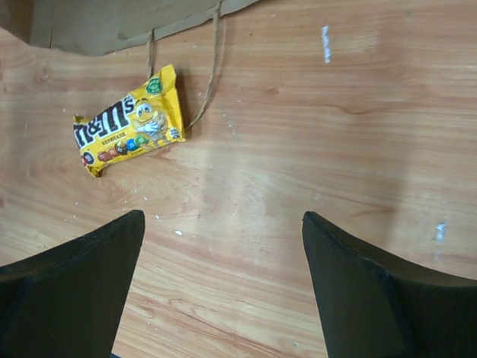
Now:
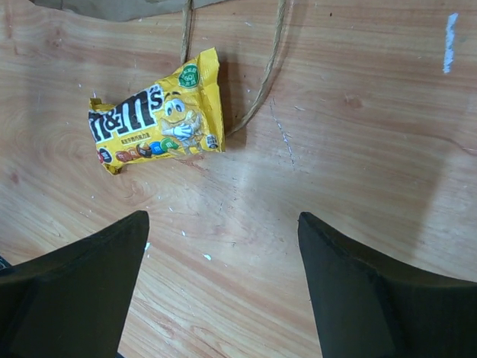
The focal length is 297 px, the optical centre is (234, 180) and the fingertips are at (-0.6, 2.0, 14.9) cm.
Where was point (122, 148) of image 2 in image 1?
[102, 148]
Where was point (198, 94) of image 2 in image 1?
[161, 98]
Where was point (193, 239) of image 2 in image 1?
[165, 220]
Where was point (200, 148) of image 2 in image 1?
[165, 139]
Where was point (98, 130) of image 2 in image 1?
[82, 137]
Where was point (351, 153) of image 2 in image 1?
[276, 126]
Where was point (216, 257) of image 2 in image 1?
[185, 230]
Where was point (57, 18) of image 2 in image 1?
[44, 59]
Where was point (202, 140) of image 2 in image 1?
[167, 133]
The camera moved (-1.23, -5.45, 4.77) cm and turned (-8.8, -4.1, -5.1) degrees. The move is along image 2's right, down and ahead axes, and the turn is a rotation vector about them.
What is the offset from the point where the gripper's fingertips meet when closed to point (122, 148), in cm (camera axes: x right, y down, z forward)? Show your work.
In image 1: (102, 148)
Lens distortion: small
With the camera's turn undone = (102, 148) rotated by (8.8, 4.1, 5.1) degrees = (128, 91)
Parallax in y = 91 - 148 = -57 px
Pixels from centre = 91 - 180 = -89 px
Depth = (focal length × move down - pixels from centre × move ahead) / parallax = (297 × (-5.45) - (-89) × 4.77) / (-57) = (-1618.65 - (-424.53)) / (-57) = -1194.12 / (-57) = 20.9 cm
Right of the camera = (x - centre x) × depth / focal length = (122 - 234) × 20.9 / 297 = -7.9 cm
Down from the camera = (y - centre y) × depth / focal length = (148 - 180) × 20.9 / 297 = -2.3 cm
From the fingertips = (right, down, depth) - fingertips = (-7.9, -2.3, 20.9) - (-0.6, 2.0, 14.9) = (-7.3, -4.3, 6.0) cm
Would closing now pinch that exact spot? no
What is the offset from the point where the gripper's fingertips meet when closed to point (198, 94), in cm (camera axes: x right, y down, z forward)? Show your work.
In image 1: (161, 98)
Lens distortion: small
With the camera's turn undone = (161, 98) rotated by (8.8, 4.1, 5.1) degrees = (190, 42)
Parallax in y = 42 - 94 = -52 px
Pixels from centre = 42 - 180 = -138 px
Depth = (focal length × move down - pixels from centre × move ahead) / parallax = (297 × (-5.45) - (-138) × 4.77) / (-52) = (-1618.65 - (-658.26)) / (-52) = -960.39 / (-52) = 18.5 cm
Right of the camera = (x - centre x) × depth / focal length = (198 - 234) × 18.5 / 297 = -2.2 cm
Down from the camera = (y - centre y) × depth / focal length = (94 - 180) × 18.5 / 297 = -5.4 cm
From the fingertips = (right, down, depth) - fingertips = (-2.2, -5.4, 18.5) - (-0.6, 2.0, 14.9) = (-1.6, -7.4, 3.6) cm
Would closing now pinch that exact spot? no
